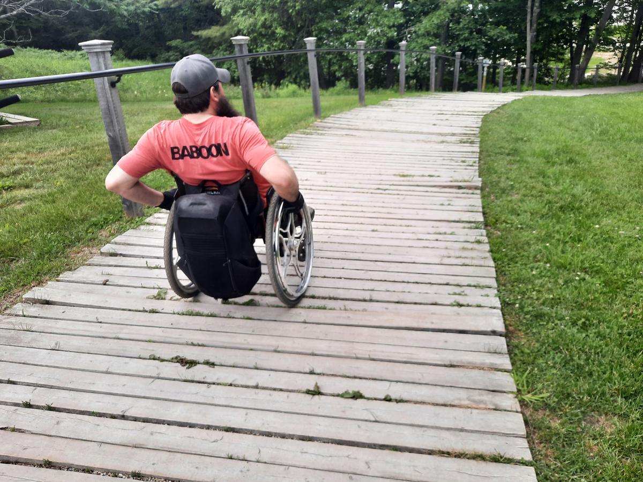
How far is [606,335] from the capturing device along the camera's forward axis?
276 cm

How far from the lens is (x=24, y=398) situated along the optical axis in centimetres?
240

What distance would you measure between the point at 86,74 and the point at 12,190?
9.94 ft

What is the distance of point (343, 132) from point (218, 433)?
6154mm

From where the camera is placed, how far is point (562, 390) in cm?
238

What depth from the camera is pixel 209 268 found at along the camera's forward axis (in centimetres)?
262

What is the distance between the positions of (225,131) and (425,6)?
25.0 metres

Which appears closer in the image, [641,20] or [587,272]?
[587,272]

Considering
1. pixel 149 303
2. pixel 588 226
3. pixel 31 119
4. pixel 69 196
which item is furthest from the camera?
pixel 31 119

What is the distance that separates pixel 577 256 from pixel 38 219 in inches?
163

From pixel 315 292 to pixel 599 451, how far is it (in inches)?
67.7

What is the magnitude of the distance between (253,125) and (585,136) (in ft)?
20.2

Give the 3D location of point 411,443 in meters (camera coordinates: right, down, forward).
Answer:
(0.35, 0.79, 2.10)

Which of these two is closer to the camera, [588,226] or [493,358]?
[493,358]

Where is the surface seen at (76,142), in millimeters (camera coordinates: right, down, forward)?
(-3548, -1423, 7793)

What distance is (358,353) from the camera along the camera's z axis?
2.67 metres

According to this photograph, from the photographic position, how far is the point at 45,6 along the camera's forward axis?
22.0 meters

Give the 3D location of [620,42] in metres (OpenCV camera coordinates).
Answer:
(16.47, -10.92, 29.62)

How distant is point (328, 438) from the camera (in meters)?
2.14

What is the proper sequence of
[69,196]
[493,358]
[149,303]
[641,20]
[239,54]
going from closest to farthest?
[493,358]
[149,303]
[69,196]
[239,54]
[641,20]

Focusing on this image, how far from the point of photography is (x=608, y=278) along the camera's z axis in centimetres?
335

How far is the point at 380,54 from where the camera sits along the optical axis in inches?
1008

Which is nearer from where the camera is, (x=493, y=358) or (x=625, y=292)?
(x=493, y=358)
